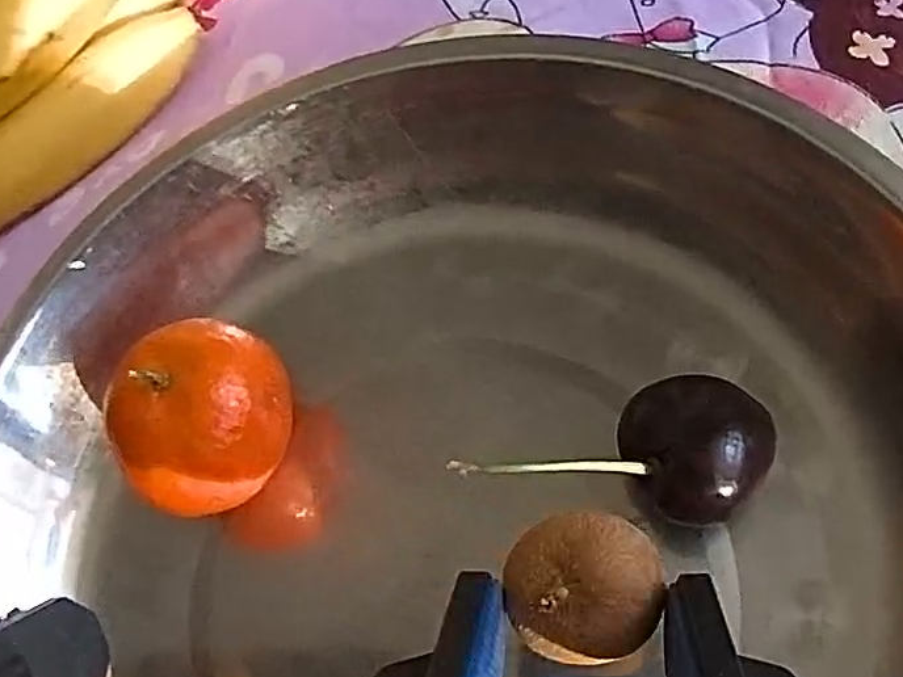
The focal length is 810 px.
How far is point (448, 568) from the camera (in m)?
0.156
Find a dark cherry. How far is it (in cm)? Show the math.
Position in the image: (698, 450)
Opposite edges: (637, 392), (750, 498)
Span in the image = √((750 - 637)² + (498 - 392)²) = 155 px
True span ≈ 2.8 cm
Distance from the camera = focal length × true span / span in the image = 810 × 2.8 / 155 = 14.6 cm
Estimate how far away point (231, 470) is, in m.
0.145
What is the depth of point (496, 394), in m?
0.169
